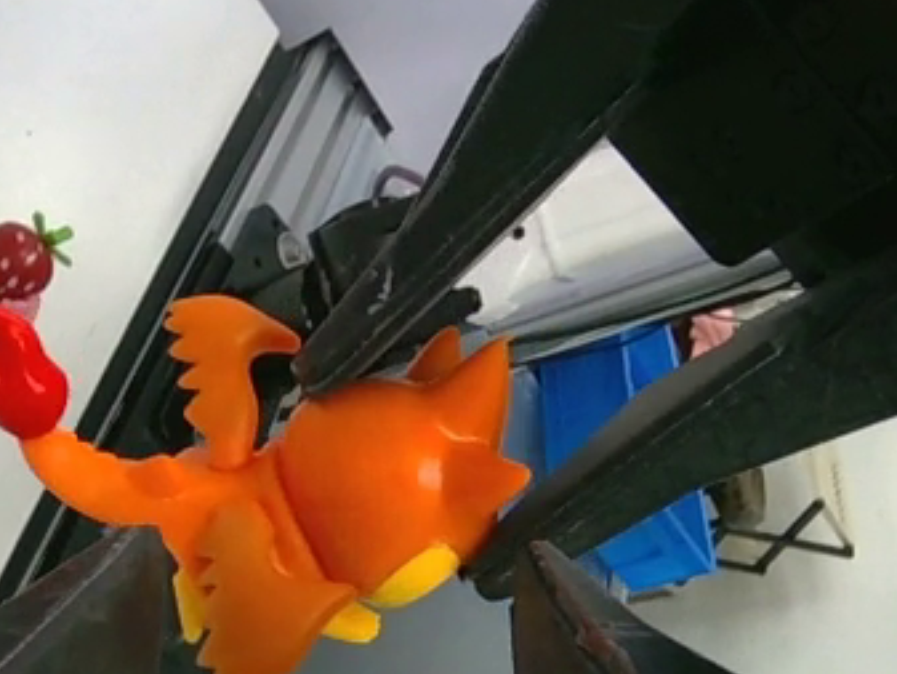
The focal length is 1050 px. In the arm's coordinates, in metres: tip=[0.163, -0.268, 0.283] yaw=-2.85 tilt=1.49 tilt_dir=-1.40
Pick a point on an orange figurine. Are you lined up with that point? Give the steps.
Orange figurine: at (326, 526)
Where the gripper would land if it went straight down: (268, 576)
Error right in the picture ≈ 0.009 m
Error up in the picture ≈ 0.011 m
Picture right, in the arm's axes = (cos(yaw), sin(yaw)) = (cos(-2.85), sin(-2.85)) = (-0.958, -0.287)
Picture up, in the arm's axes = (-sin(yaw), cos(yaw)) = (0.287, -0.958)
Move = error right × picture right + error up × picture up = 0.009 × (-0.958, -0.287) + 0.011 × (0.287, -0.958) = (-0.005, -0.013) m
Goal = tip + move = (0.163, -0.268) + (-0.005, -0.013) = (0.158, -0.281) m
Length of the move = √((-0.005)² + (-0.013)²) = 0.014 m
Lined up (within 0.02 m)? 0.014 < 0.02, so yes
